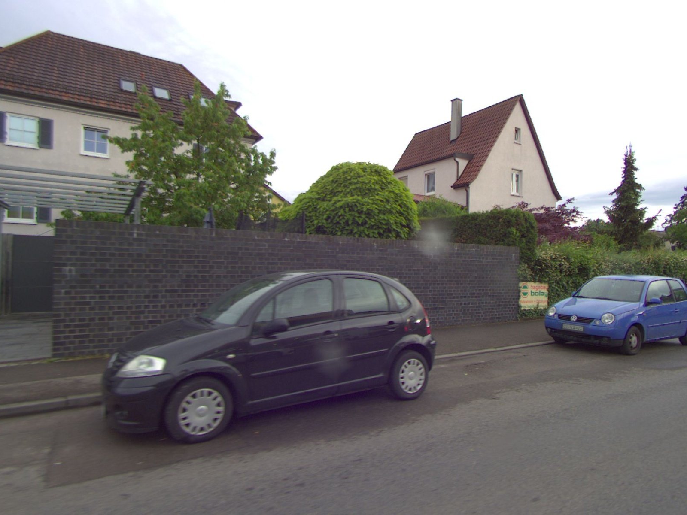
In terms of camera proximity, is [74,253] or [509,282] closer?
[74,253]

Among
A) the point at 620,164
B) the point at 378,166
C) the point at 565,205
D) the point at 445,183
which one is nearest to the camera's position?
the point at 378,166

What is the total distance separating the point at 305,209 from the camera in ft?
34.5

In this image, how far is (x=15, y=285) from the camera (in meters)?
10.4

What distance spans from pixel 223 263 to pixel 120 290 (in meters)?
1.65

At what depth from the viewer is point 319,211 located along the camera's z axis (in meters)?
10.3

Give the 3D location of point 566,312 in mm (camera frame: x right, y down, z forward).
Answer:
(4447, 1055, 8418)

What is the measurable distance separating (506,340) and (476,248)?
2740mm

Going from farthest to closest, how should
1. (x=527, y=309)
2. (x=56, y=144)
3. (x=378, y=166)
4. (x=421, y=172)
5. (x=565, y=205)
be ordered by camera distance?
(x=421, y=172) > (x=56, y=144) > (x=565, y=205) > (x=527, y=309) > (x=378, y=166)

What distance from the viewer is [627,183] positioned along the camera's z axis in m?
18.8

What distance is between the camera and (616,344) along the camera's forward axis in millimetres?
8006

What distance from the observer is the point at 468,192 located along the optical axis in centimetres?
2206

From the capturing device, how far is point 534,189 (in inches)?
981

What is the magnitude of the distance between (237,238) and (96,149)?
1400cm

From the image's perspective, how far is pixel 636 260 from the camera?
48.2 ft

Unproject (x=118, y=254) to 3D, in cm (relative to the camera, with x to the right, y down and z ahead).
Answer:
(-351, -4, 660)

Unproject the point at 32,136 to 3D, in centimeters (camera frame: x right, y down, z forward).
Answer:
(-1226, -460, 1675)

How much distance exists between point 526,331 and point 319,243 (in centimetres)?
507

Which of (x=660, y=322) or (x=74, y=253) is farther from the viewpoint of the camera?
(x=660, y=322)

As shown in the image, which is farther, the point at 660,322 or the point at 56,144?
the point at 56,144

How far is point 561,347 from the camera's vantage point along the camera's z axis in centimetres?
822

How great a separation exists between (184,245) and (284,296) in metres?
2.43

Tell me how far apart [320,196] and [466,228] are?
4.74m
